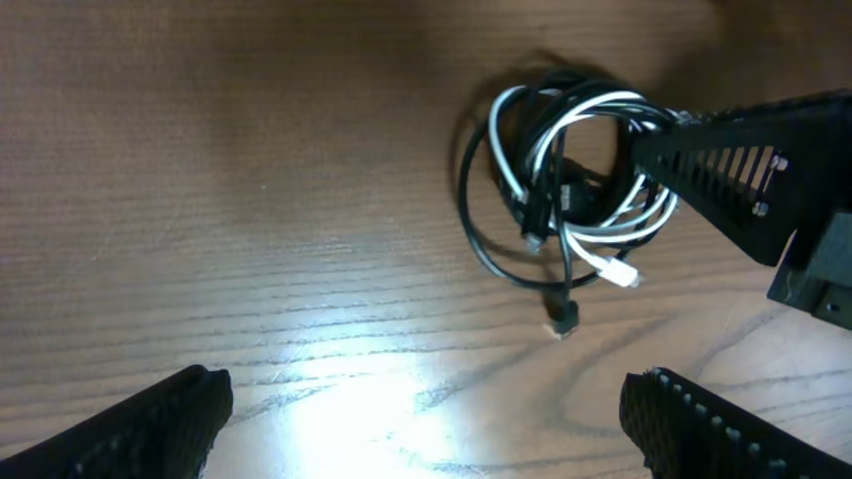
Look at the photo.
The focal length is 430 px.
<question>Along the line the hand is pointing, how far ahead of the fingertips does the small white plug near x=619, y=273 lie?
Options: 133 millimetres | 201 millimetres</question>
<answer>133 millimetres</answer>
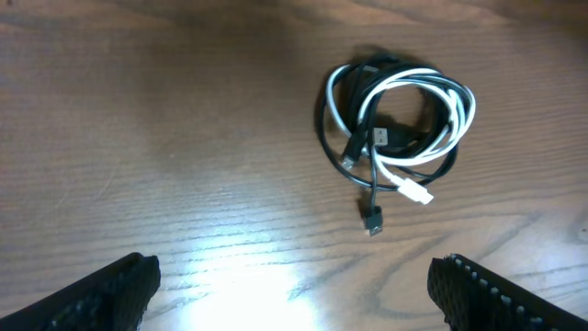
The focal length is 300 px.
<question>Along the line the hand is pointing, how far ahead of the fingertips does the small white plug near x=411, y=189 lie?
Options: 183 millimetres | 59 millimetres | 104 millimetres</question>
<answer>104 millimetres</answer>
